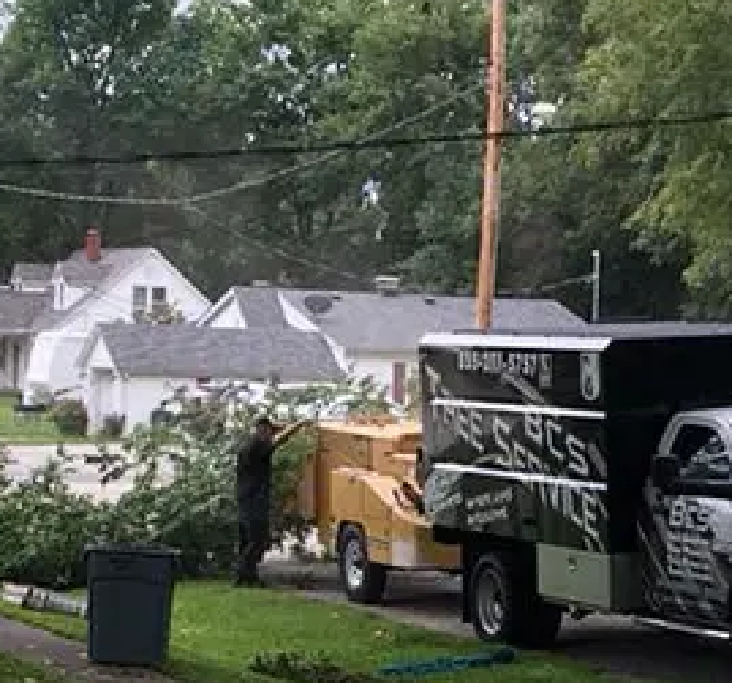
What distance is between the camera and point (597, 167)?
59.6 metres

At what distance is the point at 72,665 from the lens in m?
14.5

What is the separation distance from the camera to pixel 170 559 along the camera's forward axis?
1451cm

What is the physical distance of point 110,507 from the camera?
23.2 metres

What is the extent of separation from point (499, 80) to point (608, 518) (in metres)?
20.4

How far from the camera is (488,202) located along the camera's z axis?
36.1 m

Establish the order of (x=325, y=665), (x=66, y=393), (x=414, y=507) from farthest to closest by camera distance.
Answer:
1. (x=66, y=393)
2. (x=414, y=507)
3. (x=325, y=665)

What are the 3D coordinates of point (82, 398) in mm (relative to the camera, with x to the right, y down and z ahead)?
(-9717, 1992, 69817)

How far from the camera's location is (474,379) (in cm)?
1804

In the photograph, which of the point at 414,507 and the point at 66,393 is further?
the point at 66,393

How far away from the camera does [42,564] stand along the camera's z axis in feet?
73.6

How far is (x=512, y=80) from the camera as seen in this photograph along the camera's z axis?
72.5 metres

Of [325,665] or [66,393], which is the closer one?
[325,665]

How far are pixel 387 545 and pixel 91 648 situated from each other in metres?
6.55

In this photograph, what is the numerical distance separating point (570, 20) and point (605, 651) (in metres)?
53.2

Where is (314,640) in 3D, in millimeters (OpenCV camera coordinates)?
(-456, 2627, 17550)

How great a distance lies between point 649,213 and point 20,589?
31.2 metres

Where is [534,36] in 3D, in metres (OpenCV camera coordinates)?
(5.82, -10.45, 69.57)

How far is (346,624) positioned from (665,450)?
4.36 m

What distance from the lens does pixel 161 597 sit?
1435cm

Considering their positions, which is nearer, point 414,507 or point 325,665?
point 325,665

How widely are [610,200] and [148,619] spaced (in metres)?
55.3

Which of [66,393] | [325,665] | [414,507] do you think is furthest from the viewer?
[66,393]
